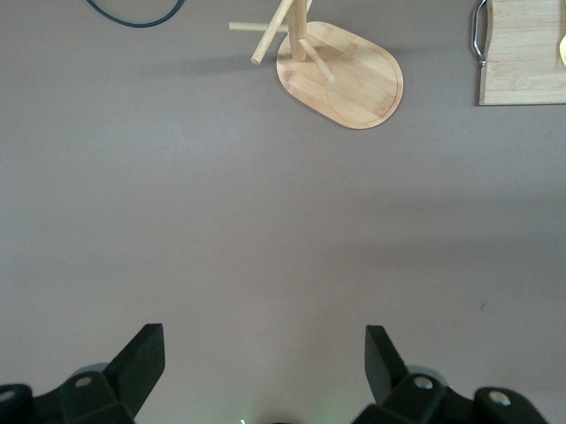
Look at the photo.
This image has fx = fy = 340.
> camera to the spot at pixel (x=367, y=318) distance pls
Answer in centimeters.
around 64.4 centimeters
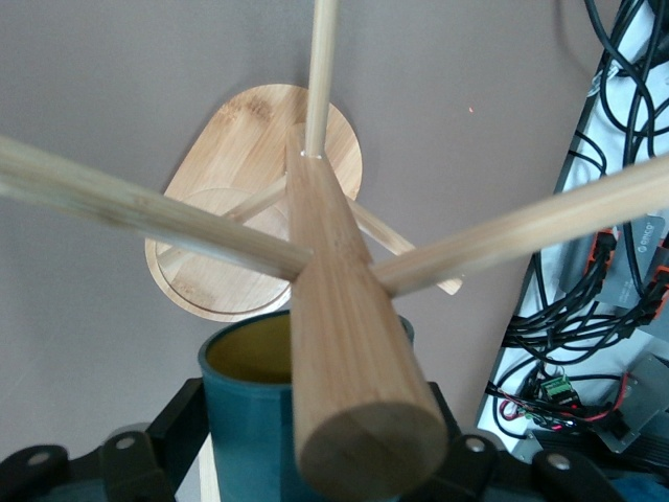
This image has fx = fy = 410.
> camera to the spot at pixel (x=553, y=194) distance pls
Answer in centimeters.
around 37.3 centimeters
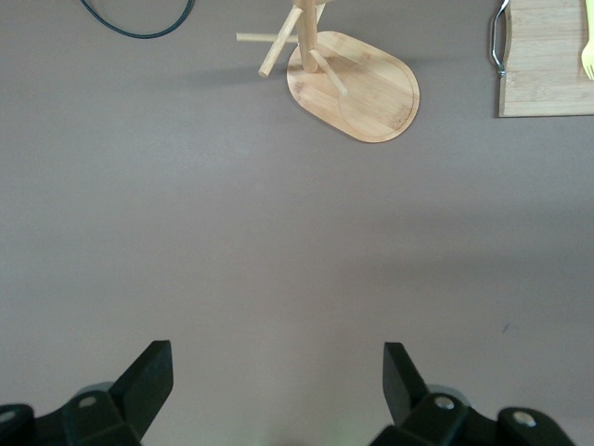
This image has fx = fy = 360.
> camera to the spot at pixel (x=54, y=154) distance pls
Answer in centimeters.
around 62.1 centimeters
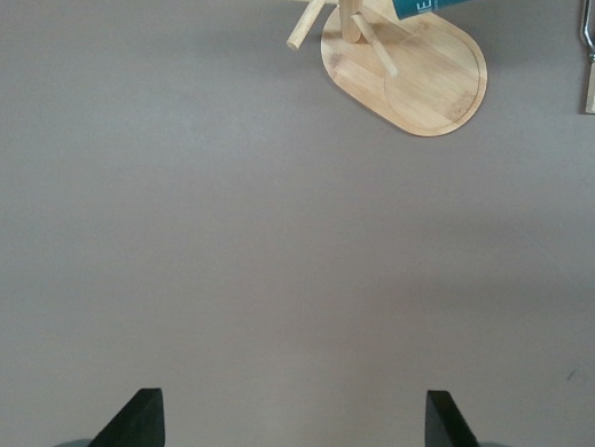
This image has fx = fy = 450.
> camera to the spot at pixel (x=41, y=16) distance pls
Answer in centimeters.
around 61.9 centimeters
